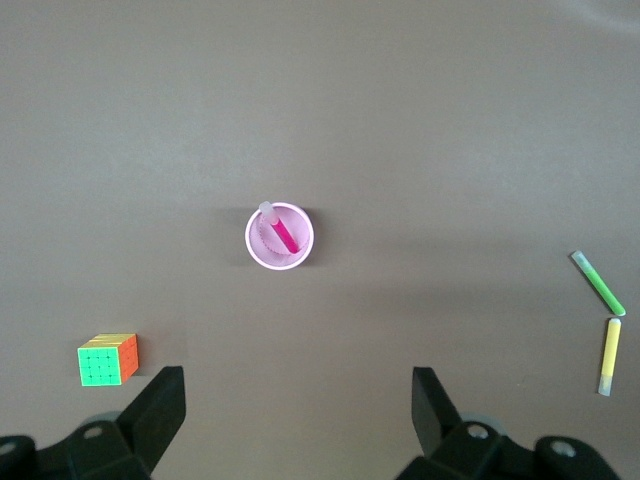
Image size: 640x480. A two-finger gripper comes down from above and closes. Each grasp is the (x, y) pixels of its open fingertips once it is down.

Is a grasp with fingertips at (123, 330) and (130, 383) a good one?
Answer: Yes

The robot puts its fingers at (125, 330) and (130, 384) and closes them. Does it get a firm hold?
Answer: Yes

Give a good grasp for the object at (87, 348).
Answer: [[107, 333], [130, 380]]

